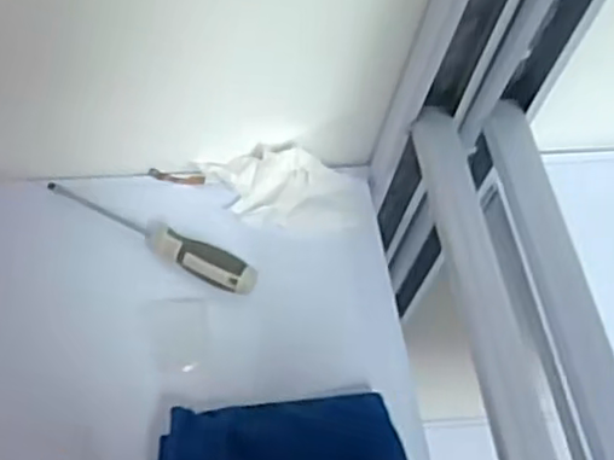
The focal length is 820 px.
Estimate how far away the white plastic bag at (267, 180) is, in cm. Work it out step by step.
Opposite edges: (205, 176), (355, 184)
Actual size: about 12.3 cm
Size in pixels = sqrt((355 - 205)^2 + (184 - 176)^2) = 150 px
Distance from the camera = focal length * actual size / size in pixels = 820 * 12.3 / 150 = 67.2 cm
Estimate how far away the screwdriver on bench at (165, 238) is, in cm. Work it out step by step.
Opposite edges: (48, 183), (255, 285)
Actual size: about 18.3 cm
Size in pixels = sqrt((255 - 48)^2 + (285 - 183)^2) = 231 px
Distance from the camera = focal length * actual size / size in pixels = 820 * 18.3 / 231 = 65.0 cm
